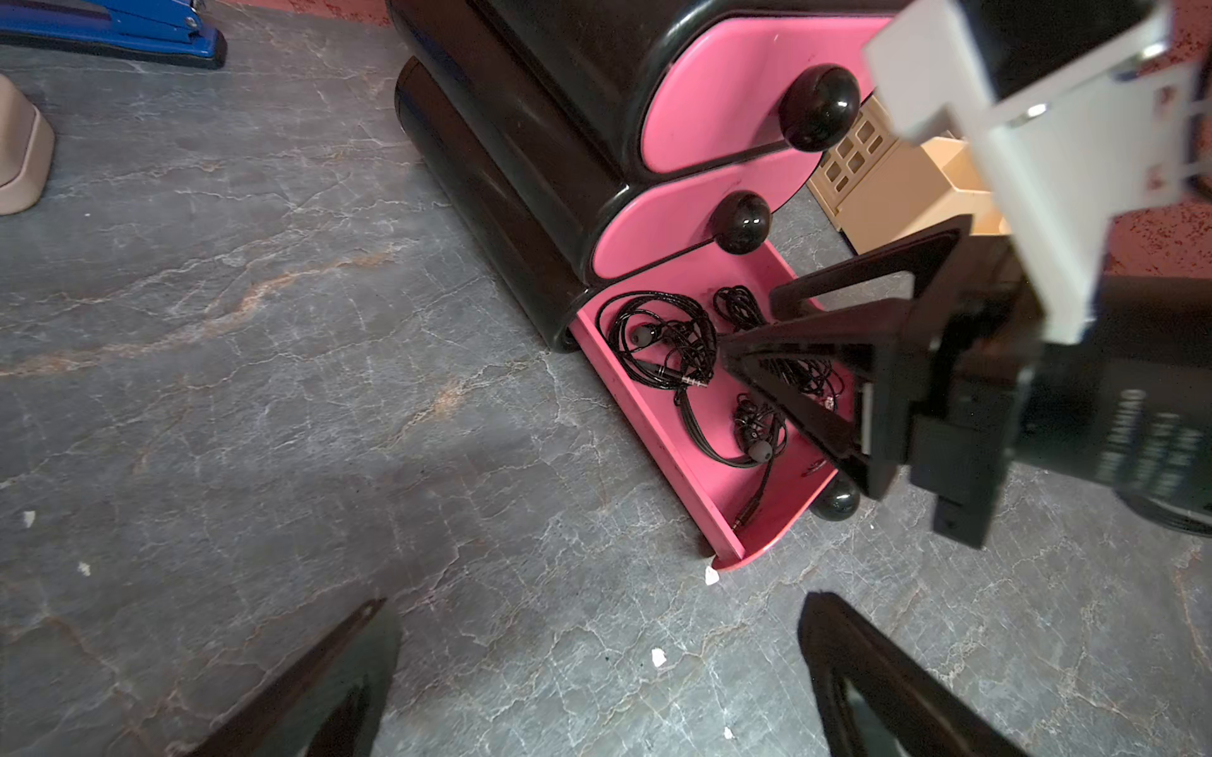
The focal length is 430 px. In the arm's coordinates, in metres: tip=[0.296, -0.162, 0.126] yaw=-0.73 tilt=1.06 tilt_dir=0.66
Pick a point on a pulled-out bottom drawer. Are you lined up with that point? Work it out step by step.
Pulled-out bottom drawer: at (623, 394)
Spot straight below the gripper: (523, 638)
Gap right in the image ~ 0.039 m
Gap up in the image ~ 0.107 m
Image right, in the arm's axes = (cos(yaw), sin(yaw)) = (cos(-0.73), sin(-0.73)) = (0.745, -0.667)
Image up, in the arm's axes = (-sin(yaw), cos(yaw)) = (0.667, 0.745)
Move = gap right * image right + gap up * image up = 0.039 * (0.745, -0.667) + 0.107 * (0.667, 0.745) = (0.100, 0.054) m
Goal = tip + move = (0.296, -0.162) + (0.100, 0.054) = (0.396, -0.108) m
Length of the move = sqrt(0.100**2 + 0.054**2) = 0.114 m
Lined up (within 0.02 m)? 0.114 >= 0.02, so no
